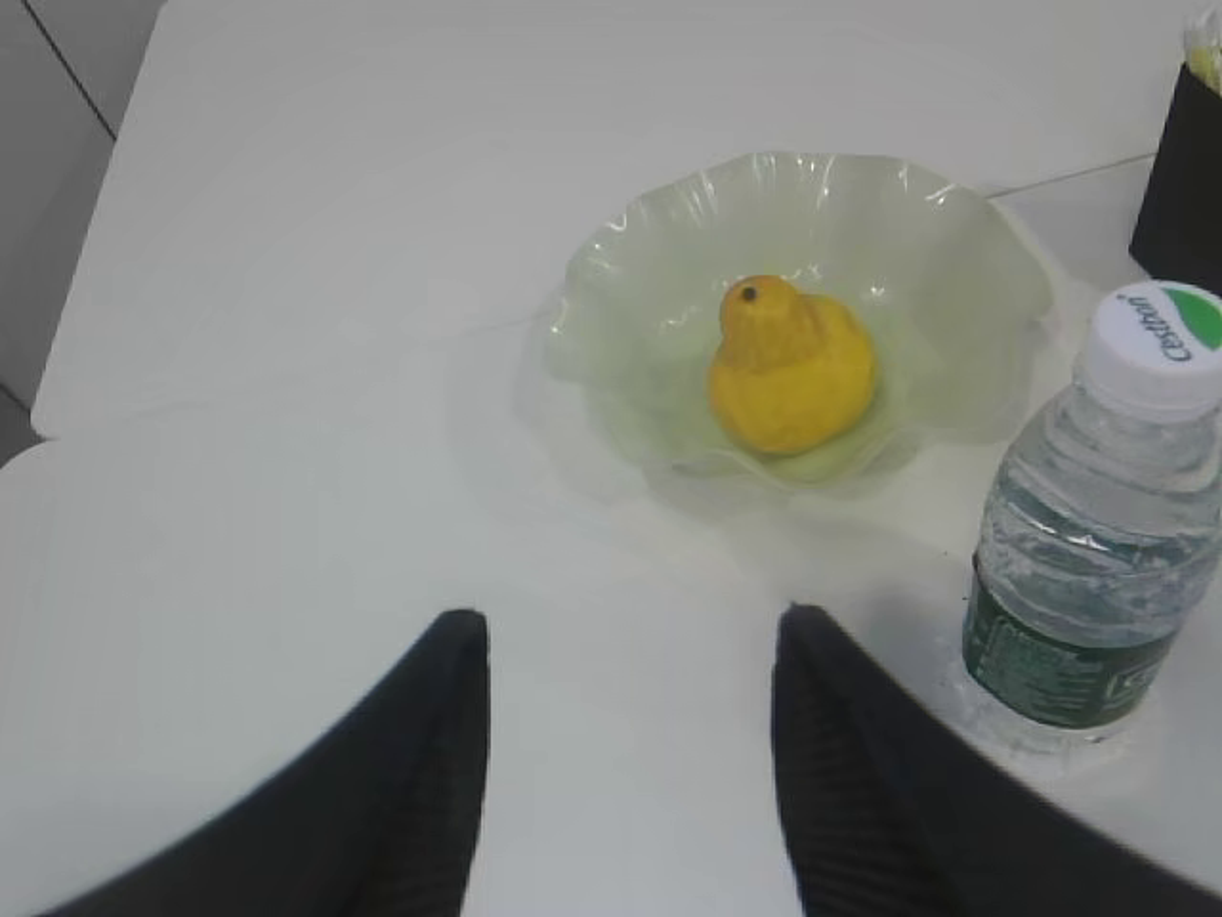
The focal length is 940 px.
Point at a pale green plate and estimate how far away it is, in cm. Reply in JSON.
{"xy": [871, 230], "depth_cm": 48.1}
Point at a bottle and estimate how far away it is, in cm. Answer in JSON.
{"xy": [1100, 530], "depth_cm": 24.6}
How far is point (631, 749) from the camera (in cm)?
35.7
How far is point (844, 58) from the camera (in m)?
0.647
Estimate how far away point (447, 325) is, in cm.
53.6
